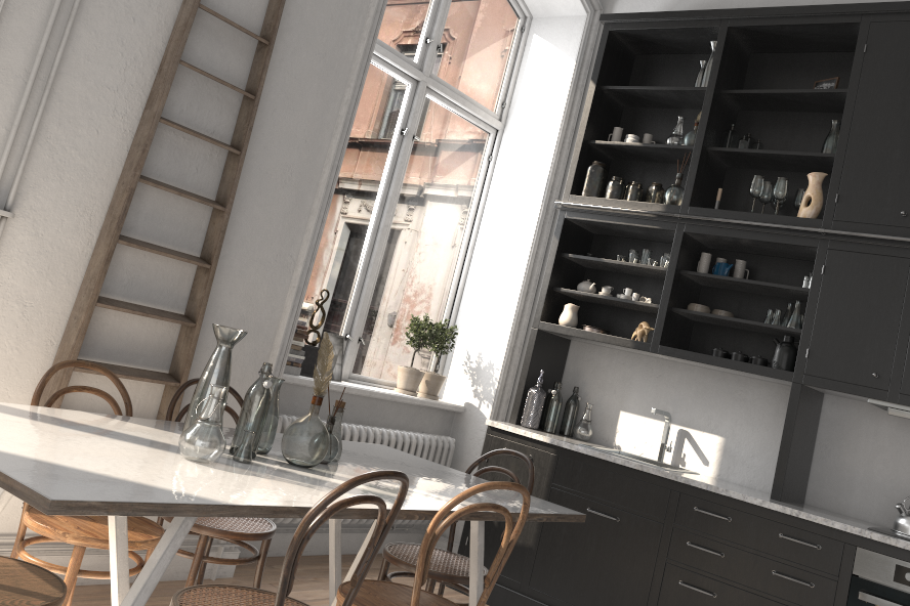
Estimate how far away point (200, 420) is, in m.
2.58
